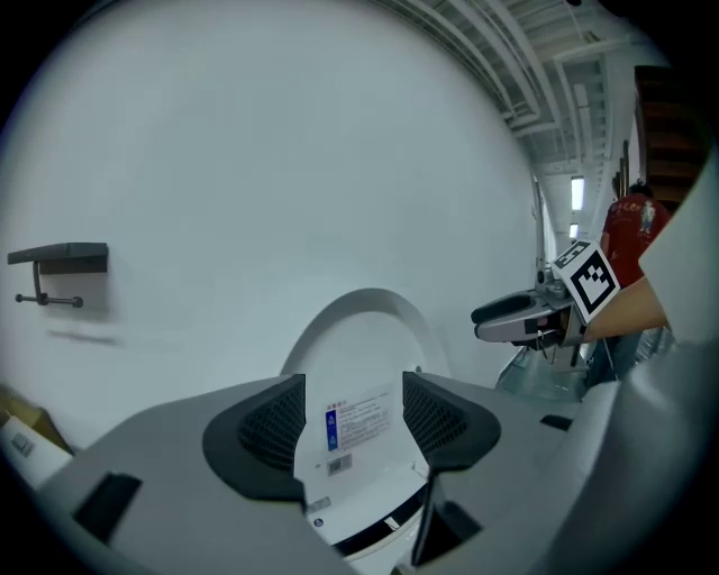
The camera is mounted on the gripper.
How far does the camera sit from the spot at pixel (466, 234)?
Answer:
20.6 in
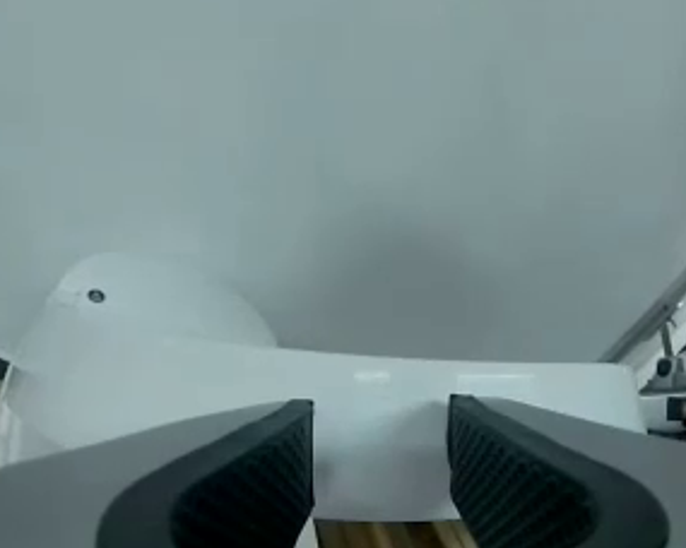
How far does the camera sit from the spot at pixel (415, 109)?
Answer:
22.1 in
